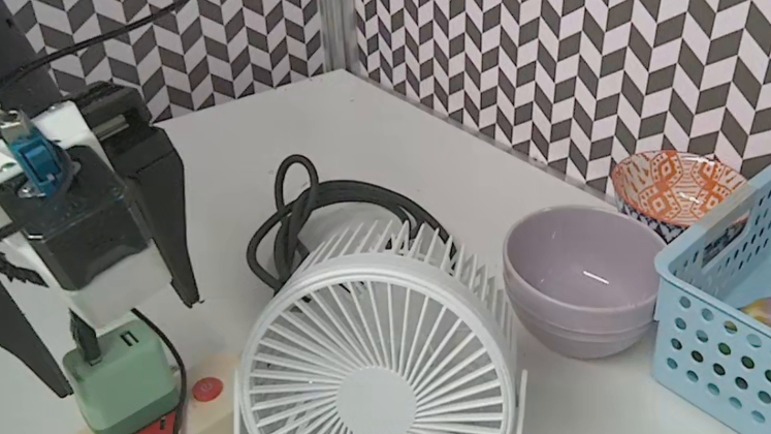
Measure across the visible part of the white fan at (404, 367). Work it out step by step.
Physical size ≈ 12.8 cm
Edge pixels: (239, 398), (515, 347)
Size in the image = √((515 − 239)² + (398 − 347)²) = 281 px
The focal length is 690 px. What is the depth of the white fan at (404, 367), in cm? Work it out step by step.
Distance from the camera = focal length × physical size ÷ size in the image = 690 × 12.8 ÷ 281 = 31.4 cm
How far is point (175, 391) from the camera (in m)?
0.373
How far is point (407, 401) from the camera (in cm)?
31.3
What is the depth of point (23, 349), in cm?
28.9
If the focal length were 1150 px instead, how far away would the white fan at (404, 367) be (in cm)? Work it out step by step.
Distance from the camera = focal length × physical size ÷ size in the image = 1150 × 12.8 ÷ 281 = 52.4 cm
